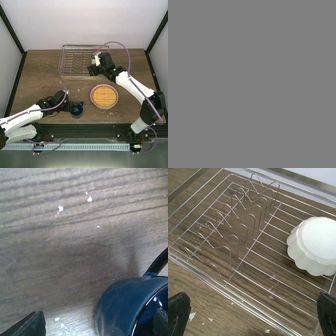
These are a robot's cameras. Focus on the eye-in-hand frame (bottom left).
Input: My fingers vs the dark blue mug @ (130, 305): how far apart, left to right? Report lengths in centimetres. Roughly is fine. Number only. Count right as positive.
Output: +2
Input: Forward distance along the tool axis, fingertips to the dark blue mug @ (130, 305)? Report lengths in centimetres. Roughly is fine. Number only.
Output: 1
